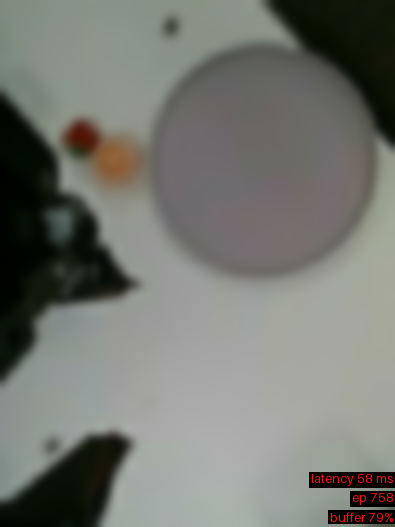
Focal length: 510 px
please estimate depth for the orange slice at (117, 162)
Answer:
About 55.4 centimetres
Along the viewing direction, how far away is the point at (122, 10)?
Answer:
About 55.0 centimetres
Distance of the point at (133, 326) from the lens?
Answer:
About 56.1 centimetres
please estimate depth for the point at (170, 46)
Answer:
About 55.2 centimetres
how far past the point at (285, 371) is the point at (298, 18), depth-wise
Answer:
About 75.8 centimetres
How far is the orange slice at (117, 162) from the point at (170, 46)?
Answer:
About 13.6 centimetres
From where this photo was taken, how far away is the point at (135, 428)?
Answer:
About 56.6 centimetres
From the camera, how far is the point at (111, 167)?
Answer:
About 55.5 centimetres
